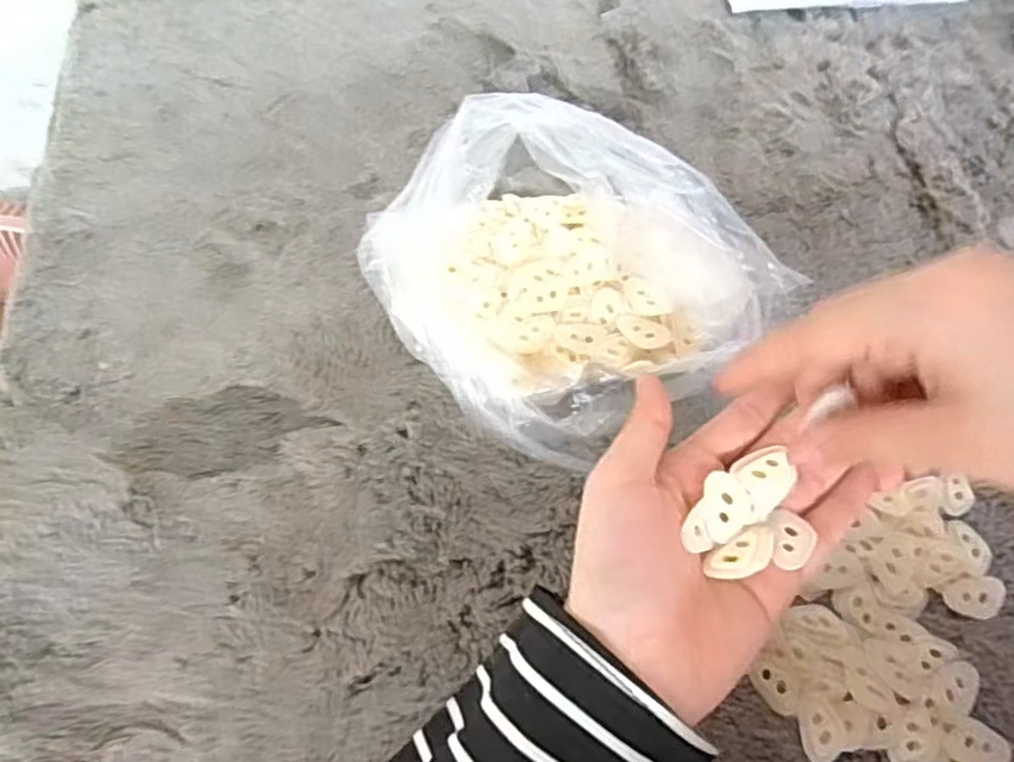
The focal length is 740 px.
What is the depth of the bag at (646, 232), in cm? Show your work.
Opposite edges: (412, 172), (714, 409)
Physical span ≈ 17.5 cm
Span in pixels = √((714 - 412)² + (409 - 172)²) = 384 px
Distance = focal length · physical span / span in pixels = 740 · 17.5 / 384 = 33.7 cm
